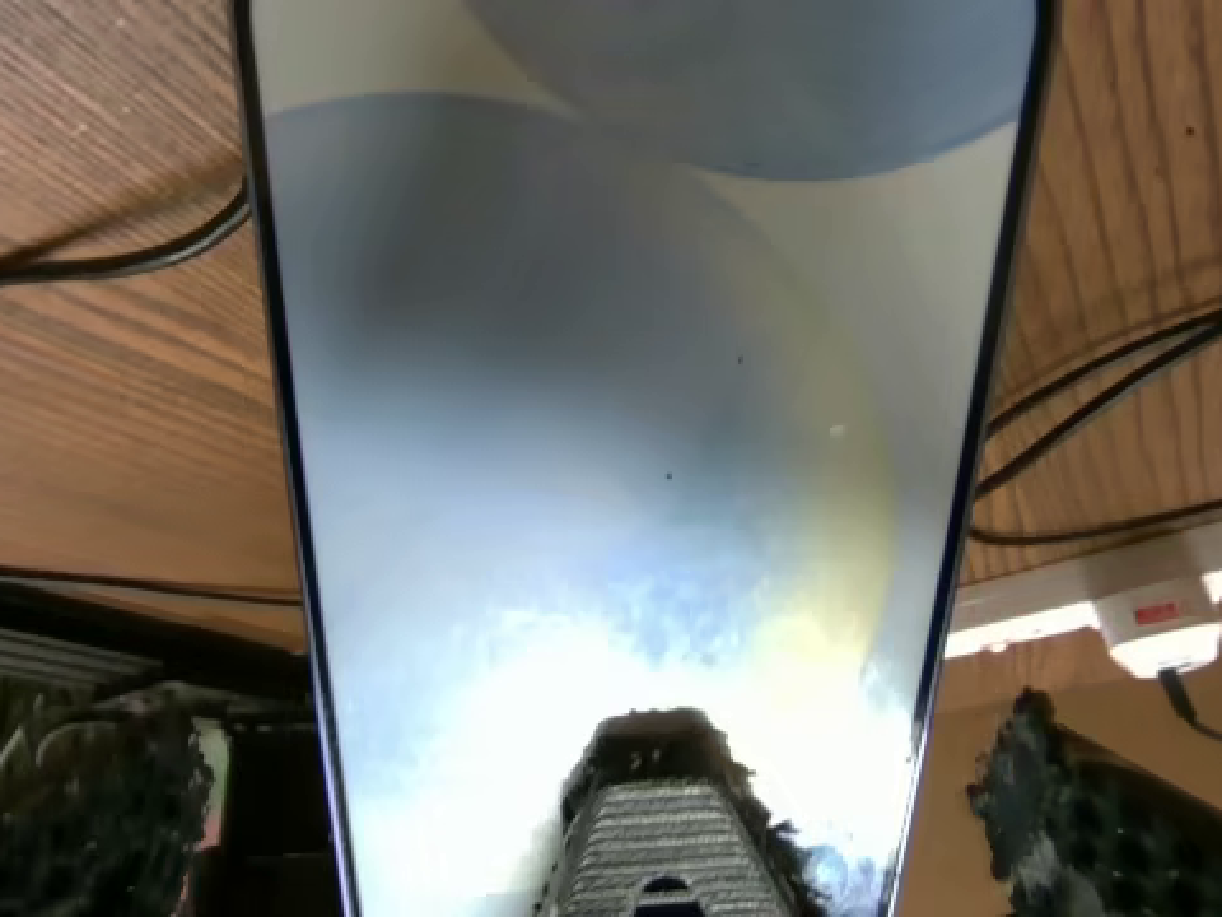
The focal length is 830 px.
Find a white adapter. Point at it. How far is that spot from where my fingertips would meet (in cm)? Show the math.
Where the fingertips would meet: at (602, 753), depth ≈ 9.5 cm
White adapter: at (1144, 589), depth ≈ 39.7 cm
Forward = object depth - fingertip depth = 39.7 - 9.5 = 30.2 cm
Right of the fingertips ≈ 25.9 cm
Down from the fingertips ≈ 2.9 cm
Straight-line distance = √(forward² + right² + down²) = √(30.2² + 25.9² + 2.9²) = 39.9 cm
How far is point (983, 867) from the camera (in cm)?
72.3
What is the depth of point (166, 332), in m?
0.207
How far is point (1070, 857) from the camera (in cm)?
8.0
